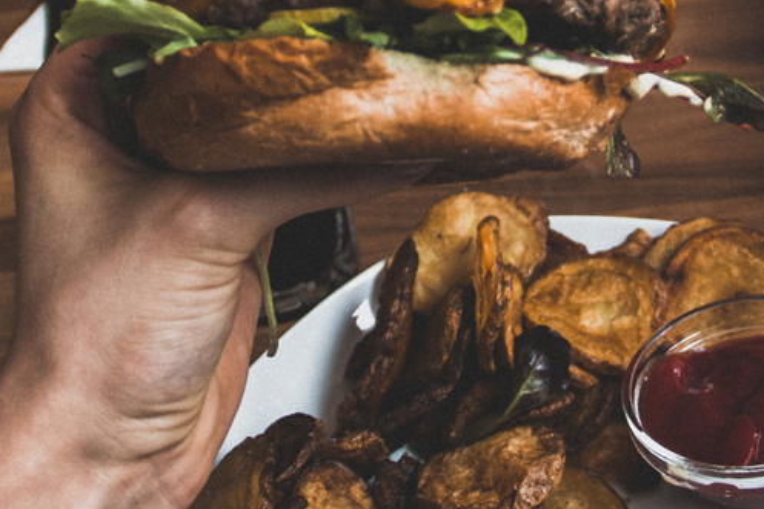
The burger bottom bun at (369, 109) appears at a camera distance of 356 mm.
Looking through the camera, point (169, 289) is about 381 mm away.
Along the camera's viewing axis, point (515, 365) is 386 mm out.
